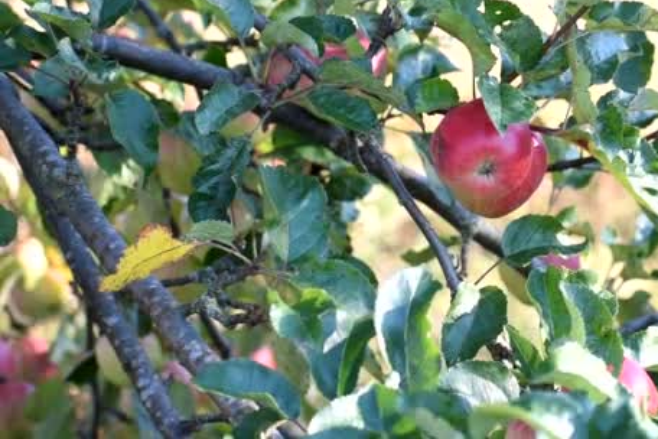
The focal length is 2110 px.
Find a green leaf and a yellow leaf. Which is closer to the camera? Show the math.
Green leaf: pixel (409, 328), depth ≈ 110.0 cm
Yellow leaf: pixel (146, 257), depth ≈ 121.7 cm
Comparison: 110.0 < 121.7
Answer: green leaf
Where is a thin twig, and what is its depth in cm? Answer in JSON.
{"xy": [417, 217], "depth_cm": 131.0}
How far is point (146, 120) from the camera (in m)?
1.37
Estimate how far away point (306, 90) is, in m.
1.32
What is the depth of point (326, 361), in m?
1.13
